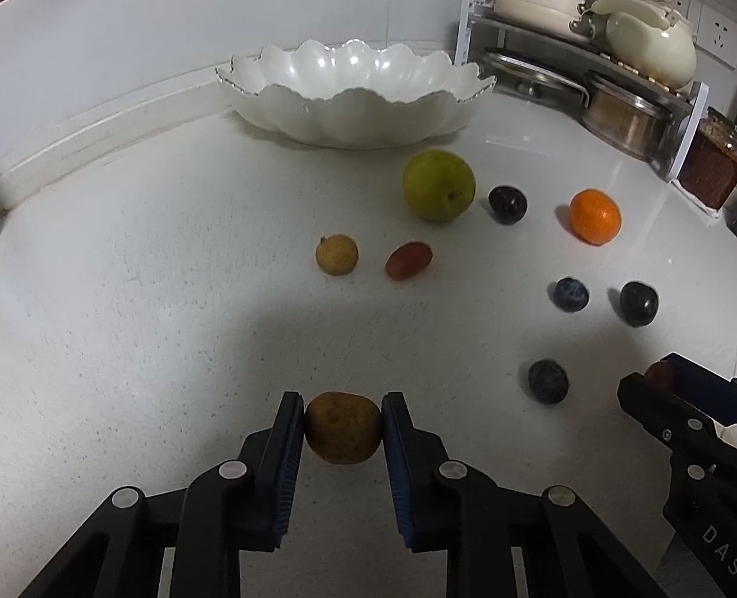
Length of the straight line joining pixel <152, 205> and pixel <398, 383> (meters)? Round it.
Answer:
0.23 meters
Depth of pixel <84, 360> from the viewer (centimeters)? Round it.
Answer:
15 centimeters
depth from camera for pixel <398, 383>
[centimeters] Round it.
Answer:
16 centimeters
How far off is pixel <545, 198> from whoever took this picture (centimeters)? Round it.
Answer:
28 centimeters
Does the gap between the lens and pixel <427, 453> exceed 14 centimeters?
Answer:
No
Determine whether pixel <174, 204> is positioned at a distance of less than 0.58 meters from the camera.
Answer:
Yes
